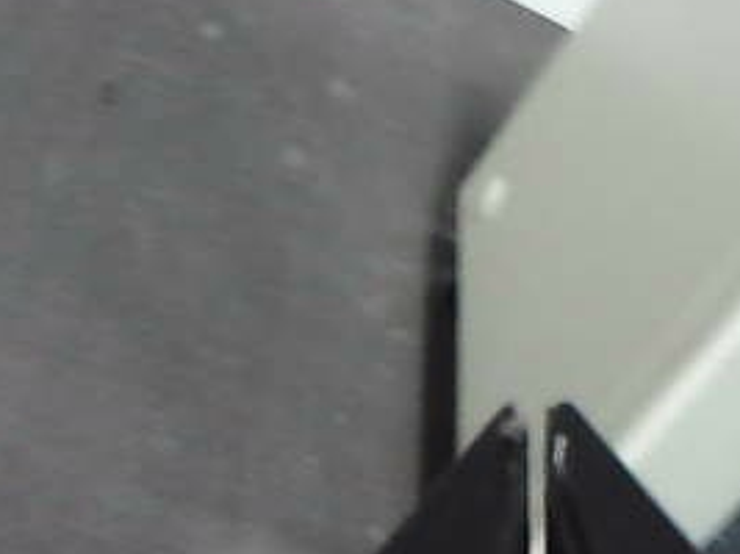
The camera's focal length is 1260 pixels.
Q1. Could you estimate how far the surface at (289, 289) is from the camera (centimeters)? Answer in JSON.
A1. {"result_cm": 46.7}

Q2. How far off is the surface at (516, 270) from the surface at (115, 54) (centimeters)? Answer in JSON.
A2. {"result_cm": 20.8}

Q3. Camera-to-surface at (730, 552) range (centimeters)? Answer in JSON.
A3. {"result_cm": 35.2}

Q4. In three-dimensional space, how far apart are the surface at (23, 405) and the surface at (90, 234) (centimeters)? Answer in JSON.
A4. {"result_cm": 8.1}

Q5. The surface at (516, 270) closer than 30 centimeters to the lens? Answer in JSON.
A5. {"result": false}

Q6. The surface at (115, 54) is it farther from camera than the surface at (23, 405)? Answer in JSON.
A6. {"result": true}

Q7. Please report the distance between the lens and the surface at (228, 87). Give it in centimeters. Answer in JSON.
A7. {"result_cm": 54.6}

